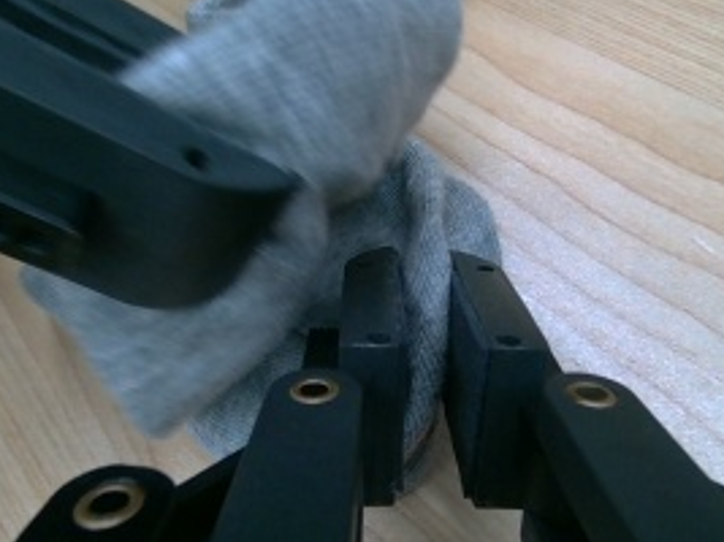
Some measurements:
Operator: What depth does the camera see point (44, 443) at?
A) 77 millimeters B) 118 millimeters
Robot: B) 118 millimeters
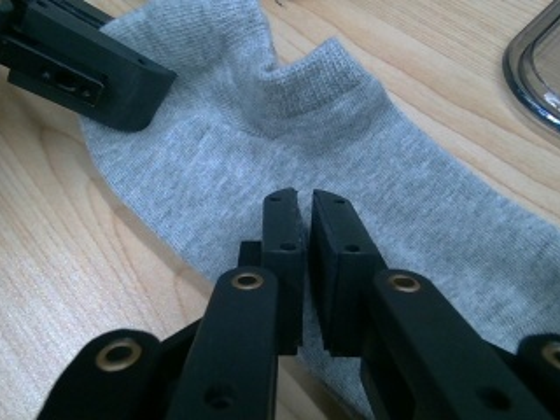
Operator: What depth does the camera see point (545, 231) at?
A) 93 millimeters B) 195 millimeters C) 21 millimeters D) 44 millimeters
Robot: A) 93 millimeters
